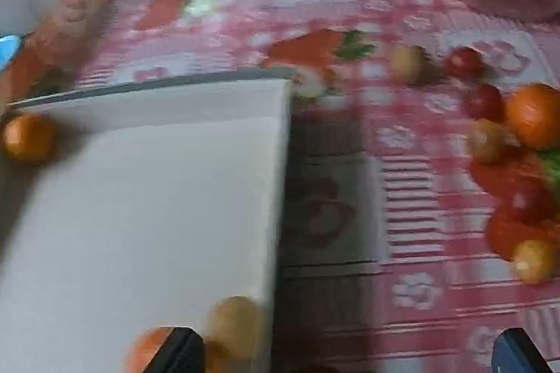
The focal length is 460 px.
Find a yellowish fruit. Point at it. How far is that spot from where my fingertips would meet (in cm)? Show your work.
Where the fingertips would meet: pixel (347, 331), depth: about 13.1 cm
Yellowish fruit: pixel (234, 319), depth: about 16.9 cm
Ahead = object depth - fingertip depth = 16.9 - 13.1 = 3.8 cm
Right of the fingertips: about -4.4 cm
Down from the fingertips: about 0.6 cm
Straight-line distance = sqrt(ahead^2 + right^2 + down^2) = sqrt(3.8^2 + (-4.4)^2 + 0.6^2) = 5.8 cm
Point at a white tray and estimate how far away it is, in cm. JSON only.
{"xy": [152, 216], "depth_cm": 23.0}
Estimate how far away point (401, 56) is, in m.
0.267
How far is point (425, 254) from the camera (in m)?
0.210
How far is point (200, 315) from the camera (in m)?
0.195
